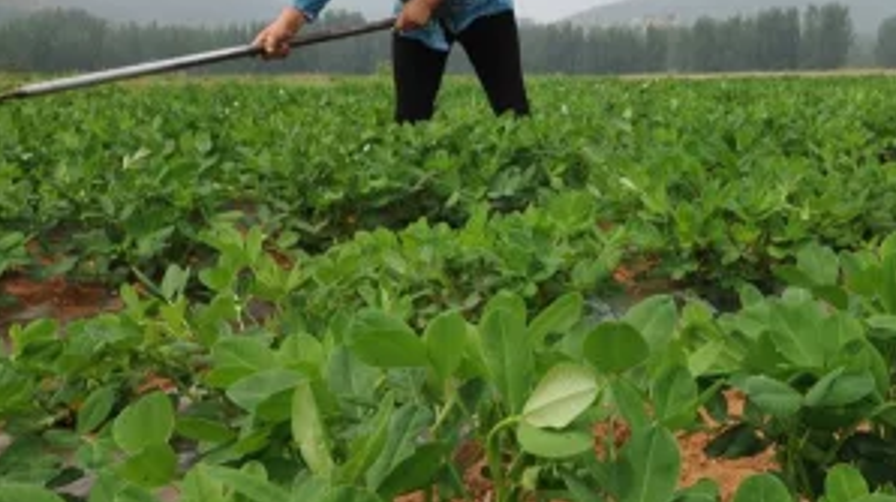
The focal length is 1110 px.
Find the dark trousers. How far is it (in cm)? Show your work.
Pixel: (482, 55)
Opposite edges: (395, 85), (521, 55)
Span in pixels = √((521 − 395)² + (85 − 55)²) = 130 px
Real span ≈ 34.7 cm
Distance = focal length × real span ÷ span in pixels = 1110 × 34.7 ÷ 130 = 296.3 cm
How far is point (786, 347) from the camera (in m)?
0.948
